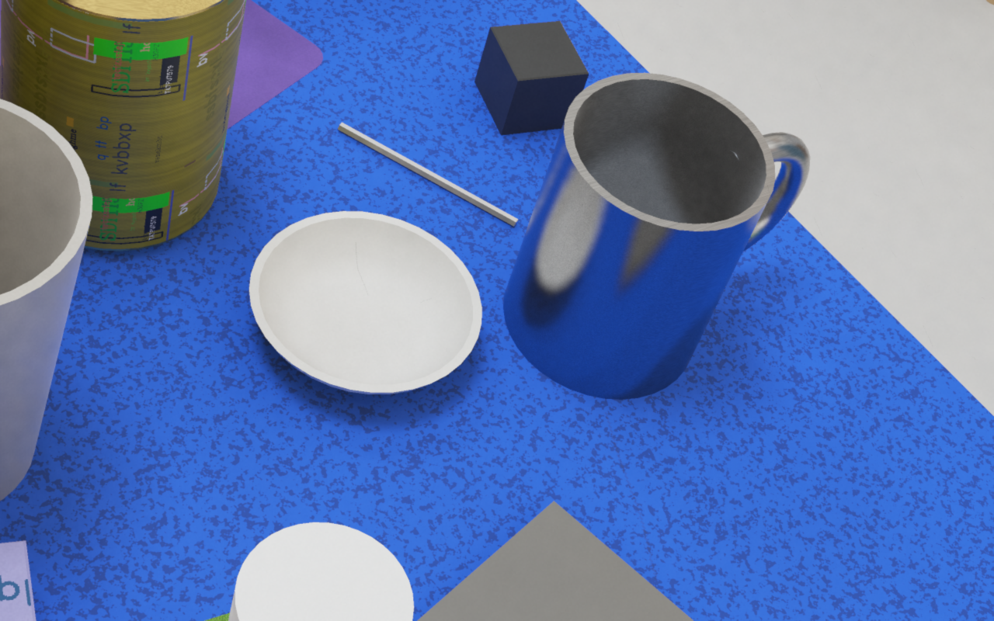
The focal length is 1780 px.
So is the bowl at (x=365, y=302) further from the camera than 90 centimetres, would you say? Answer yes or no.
No.
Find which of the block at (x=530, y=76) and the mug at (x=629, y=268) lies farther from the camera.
The block.
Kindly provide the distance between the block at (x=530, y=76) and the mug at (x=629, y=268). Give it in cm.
12.7 centimetres.
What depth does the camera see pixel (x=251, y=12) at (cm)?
68.5 centimetres.
